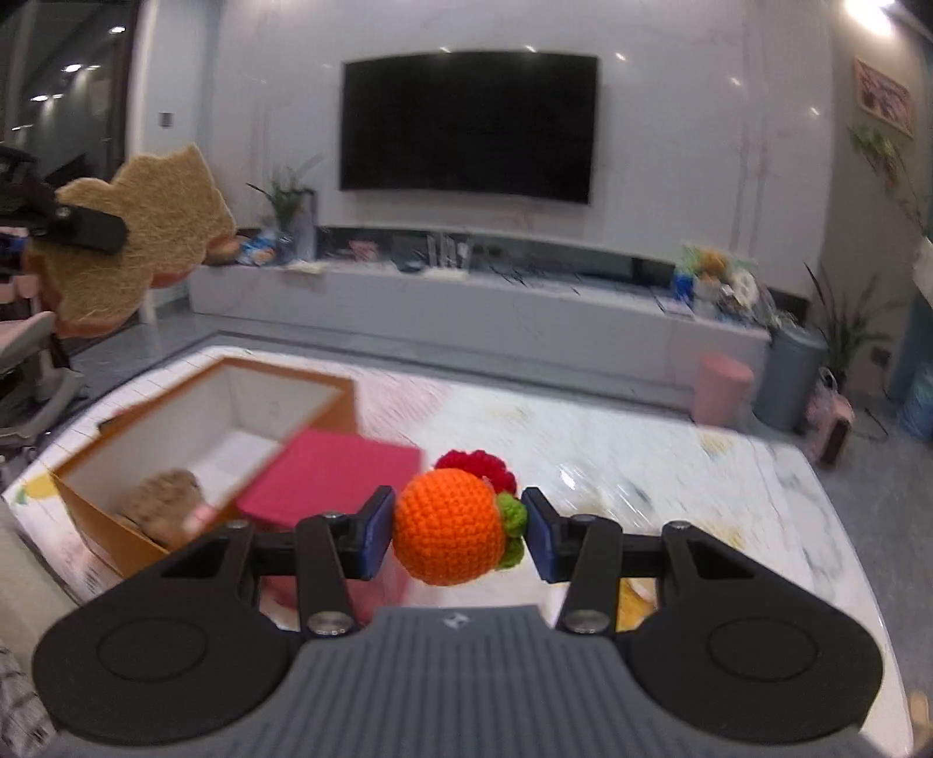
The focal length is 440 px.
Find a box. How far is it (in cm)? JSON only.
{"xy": [228, 419], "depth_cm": 53.4}
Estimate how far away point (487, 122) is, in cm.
159.0
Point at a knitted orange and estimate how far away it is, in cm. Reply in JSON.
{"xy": [448, 538], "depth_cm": 11.8}
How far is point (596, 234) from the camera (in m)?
1.78
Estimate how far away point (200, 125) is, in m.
2.03
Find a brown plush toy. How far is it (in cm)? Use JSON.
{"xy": [169, 203], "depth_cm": 17.8}
